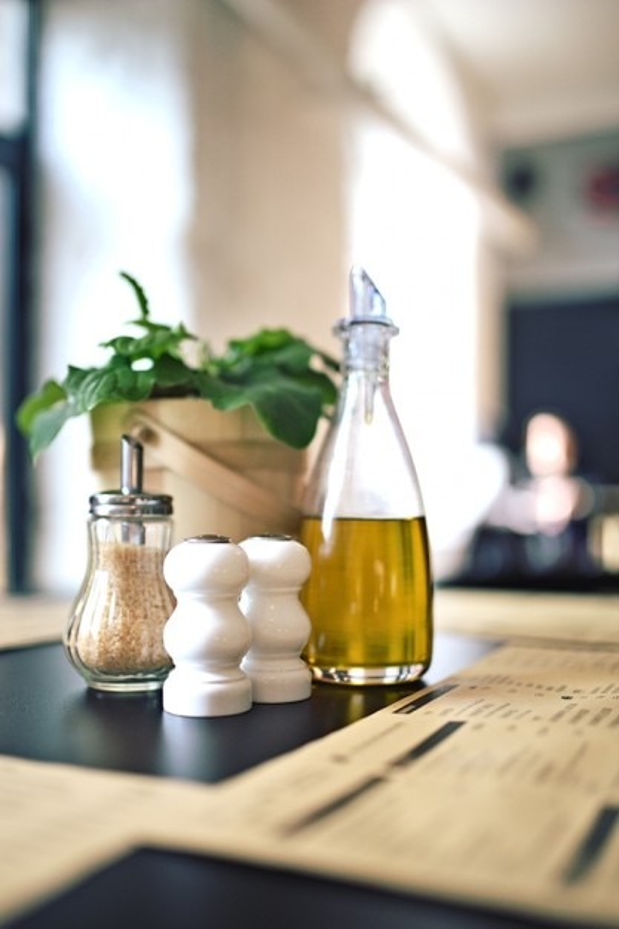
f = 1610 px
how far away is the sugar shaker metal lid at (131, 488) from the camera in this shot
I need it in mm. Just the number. 947
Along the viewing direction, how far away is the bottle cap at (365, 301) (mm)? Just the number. 966
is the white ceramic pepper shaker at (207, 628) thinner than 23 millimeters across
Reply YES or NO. NO
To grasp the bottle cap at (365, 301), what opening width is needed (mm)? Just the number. 32
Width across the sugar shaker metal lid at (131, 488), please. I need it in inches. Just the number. 1.9
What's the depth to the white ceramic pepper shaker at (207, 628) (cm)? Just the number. 85.4
